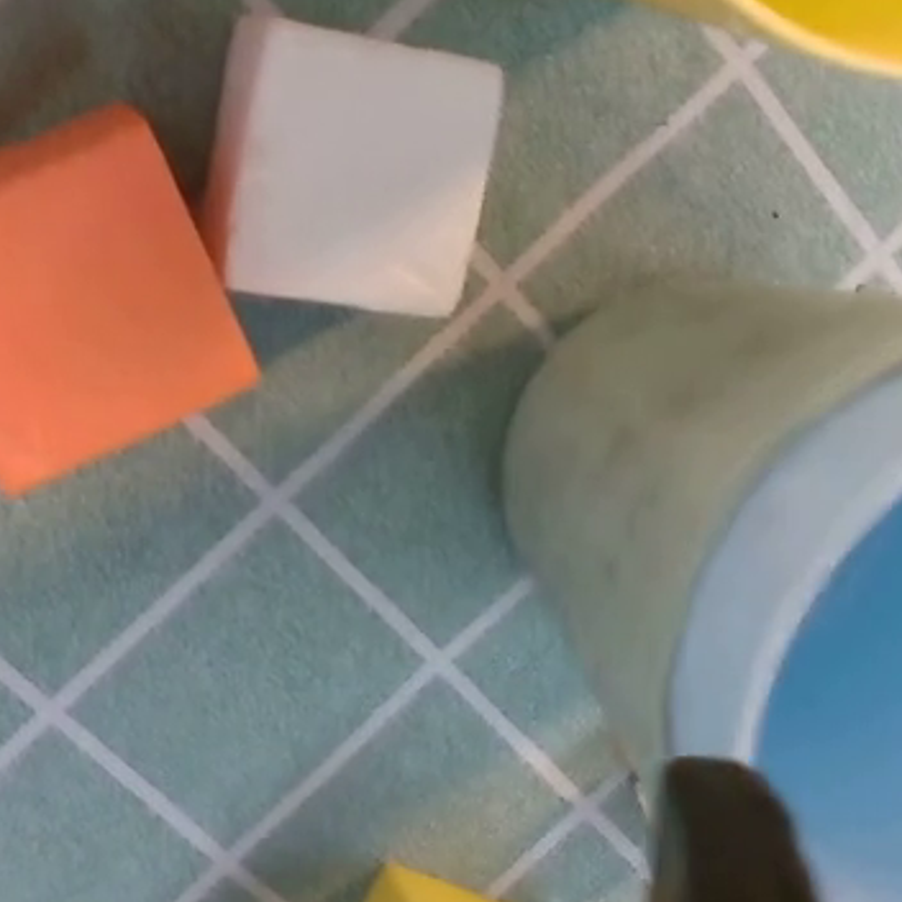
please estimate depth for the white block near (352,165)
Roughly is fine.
Roughly 20 cm from the viewpoint.

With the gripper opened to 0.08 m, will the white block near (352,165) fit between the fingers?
yes

